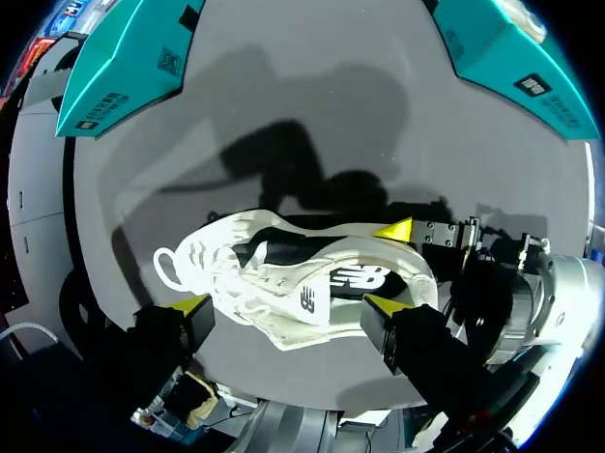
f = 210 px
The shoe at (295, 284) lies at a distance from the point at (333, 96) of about 7.8 inches.
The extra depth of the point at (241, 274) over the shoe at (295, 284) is 1.1 inches.
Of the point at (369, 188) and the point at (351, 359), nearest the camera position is the point at (369, 188).
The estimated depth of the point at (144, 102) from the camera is 8.9 inches.
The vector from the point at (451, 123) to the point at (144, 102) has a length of 18.4 inches.
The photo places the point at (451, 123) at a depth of 6.8 inches.
